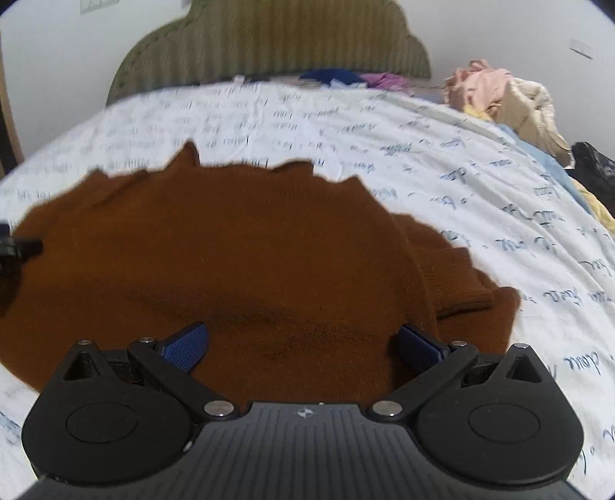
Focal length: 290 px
Question: What's the range from the camera to the point at 291,299?
A. 0.108 m B. 0.159 m C. 0.234 m D. 0.346 m
Answer: B. 0.159 m

Question: What is the distance between the camera and the folded sleeve at 450,277?
A. 0.092 m B. 0.173 m C. 0.328 m D. 0.621 m
Answer: B. 0.173 m

Question: Give the depth of the point at 70,340 relative to the camera.
A. 0.118 m B. 0.053 m C. 0.079 m D. 0.175 m
Answer: A. 0.118 m

Question: Estimate the camera's range to the point at 333,26.
A. 3.442 m B. 1.146 m C. 1.986 m
Answer: B. 1.146 m

